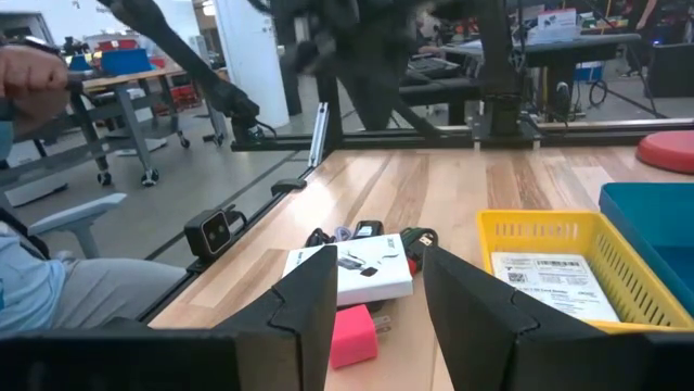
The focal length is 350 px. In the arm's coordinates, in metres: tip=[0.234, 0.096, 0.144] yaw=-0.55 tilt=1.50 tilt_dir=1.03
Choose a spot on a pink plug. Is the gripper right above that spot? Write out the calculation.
Pink plug: pixel (355, 343)
Going straight down, the gripper lands: below the picture
Offset right in the picture ≈ -0.017 m
Offset up in the picture ≈ 0.106 m
Picture right, in the arm's axes = (cos(yaw), sin(yaw)) = (cos(-0.55), sin(-0.55)) = (0.853, -0.523)
Picture up, in the arm's axes = (-sin(yaw), cos(yaw)) = (0.523, 0.853)
Move = offset right × picture right + offset up × picture up = -0.017 × (0.853, -0.523) + 0.106 × (0.523, 0.853) = (0.041, 0.099) m
New position = tip + move = (0.234, 0.096) + (0.041, 0.099) = (0.275, 0.195) m
Distance to move = √(0.041² + 0.099²) = 0.107 m
Lined up (within 0.02 m)? 0.107 ≥ 0.02, so no
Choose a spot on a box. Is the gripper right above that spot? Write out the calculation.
Box: pixel (374, 277)
Going straight down, the gripper lands: below the picture
Offset right in the picture ≈ 0.002 m
Offset up in the picture ≈ 0.156 m
Picture right, in the arm's axes = (cos(yaw), sin(yaw)) = (cos(-0.55), sin(-0.55)) = (0.853, -0.523)
Picture up, in the arm's axes = (-sin(yaw), cos(yaw)) = (0.523, 0.853)
Move = offset right × picture right + offset up × picture up = 0.002 × (0.853, -0.523) + 0.156 × (0.523, 0.853) = (0.083, 0.132) m
New position = tip + move = (0.234, 0.096) + (0.083, 0.132) = (0.317, 0.228) m
Distance to move = √(0.083² + 0.132²) = 0.156 m
Lined up (within 0.02 m)? 0.156 ≥ 0.02, so no
